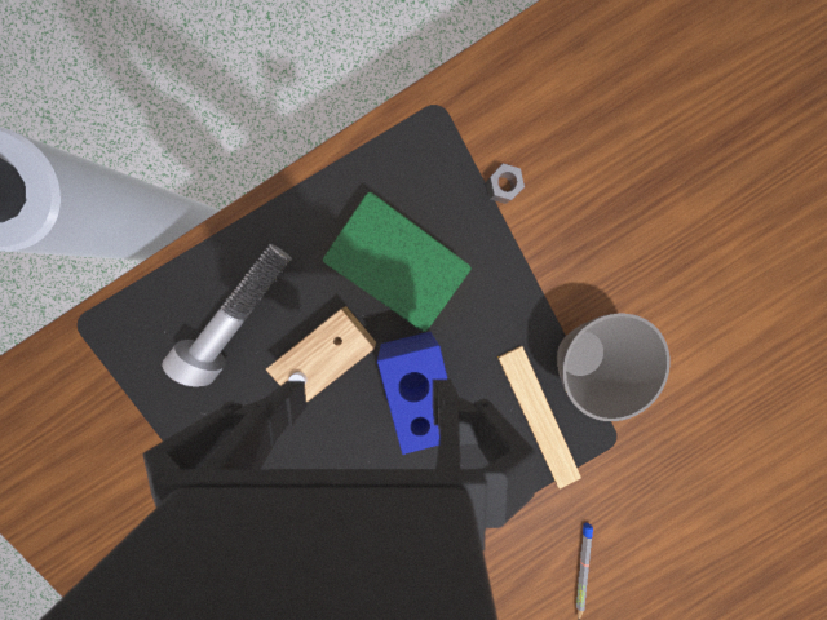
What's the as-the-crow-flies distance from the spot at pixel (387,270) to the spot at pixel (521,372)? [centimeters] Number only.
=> 15.6
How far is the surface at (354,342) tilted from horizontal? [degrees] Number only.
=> 0
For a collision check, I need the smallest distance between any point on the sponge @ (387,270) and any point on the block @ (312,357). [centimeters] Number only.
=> 2.4
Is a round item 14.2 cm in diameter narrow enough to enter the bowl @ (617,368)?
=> no
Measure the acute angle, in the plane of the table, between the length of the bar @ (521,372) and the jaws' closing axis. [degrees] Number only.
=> 65
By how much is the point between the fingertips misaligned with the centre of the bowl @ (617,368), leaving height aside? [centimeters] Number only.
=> 18.8
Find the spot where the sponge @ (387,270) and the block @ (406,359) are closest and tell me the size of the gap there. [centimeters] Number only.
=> 0.7
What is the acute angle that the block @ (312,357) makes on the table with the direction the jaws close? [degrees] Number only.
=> 37
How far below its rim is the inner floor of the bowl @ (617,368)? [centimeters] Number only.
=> 4.3
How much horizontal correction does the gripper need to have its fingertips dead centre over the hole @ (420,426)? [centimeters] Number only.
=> 5.6
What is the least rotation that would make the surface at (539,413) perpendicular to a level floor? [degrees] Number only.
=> 90
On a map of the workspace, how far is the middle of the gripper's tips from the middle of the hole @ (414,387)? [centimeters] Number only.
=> 3.2
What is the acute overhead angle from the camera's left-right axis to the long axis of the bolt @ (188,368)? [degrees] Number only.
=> 51
